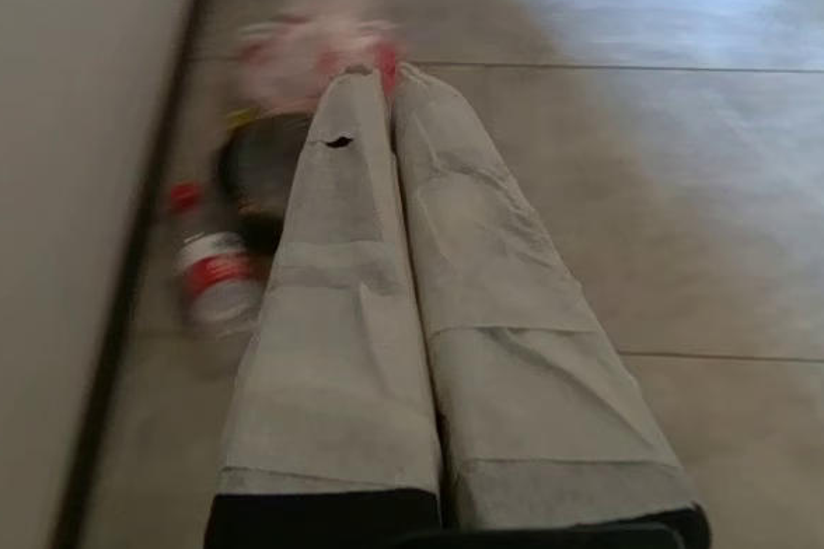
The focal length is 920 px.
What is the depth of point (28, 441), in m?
0.679
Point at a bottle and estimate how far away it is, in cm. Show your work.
Location: (222, 286)
Opposite edges: (179, 263), (246, 252)
Span in pixels = sqrt((246 - 179)**2 + (263 - 252)**2) = 68 px
Physical span ~ 6.6 cm
Depth = focal length * physical span / span in pixels = 920 * 6.6 / 68 = 89.3 cm
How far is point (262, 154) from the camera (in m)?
0.946
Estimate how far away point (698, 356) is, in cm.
85.2
